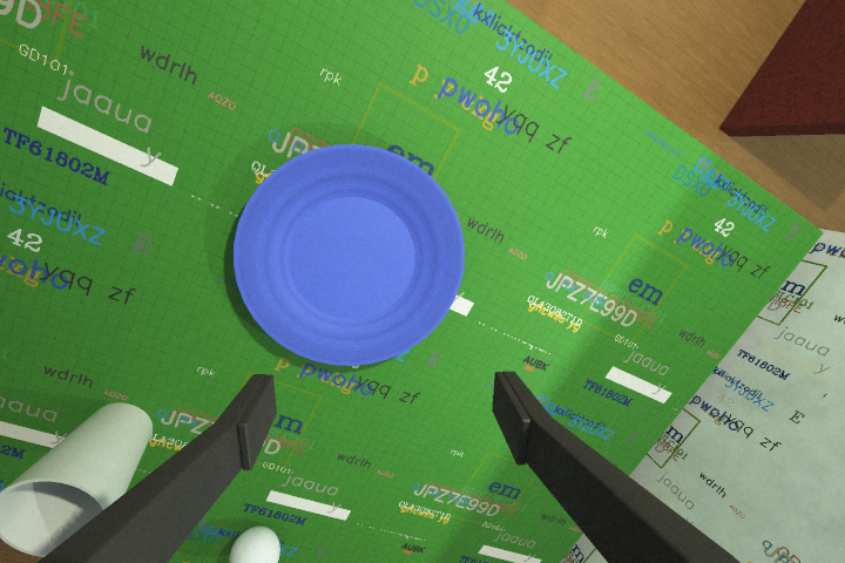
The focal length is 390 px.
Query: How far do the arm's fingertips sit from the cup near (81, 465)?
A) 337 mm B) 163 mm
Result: A)
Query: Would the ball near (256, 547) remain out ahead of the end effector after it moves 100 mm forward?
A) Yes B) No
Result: A)
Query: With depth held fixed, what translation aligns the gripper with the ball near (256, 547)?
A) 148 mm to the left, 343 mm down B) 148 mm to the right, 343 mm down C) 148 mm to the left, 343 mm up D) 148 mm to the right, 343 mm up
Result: A)
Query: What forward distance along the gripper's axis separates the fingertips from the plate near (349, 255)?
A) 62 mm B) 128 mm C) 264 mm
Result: C)
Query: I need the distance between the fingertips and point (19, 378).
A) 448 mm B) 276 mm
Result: A)
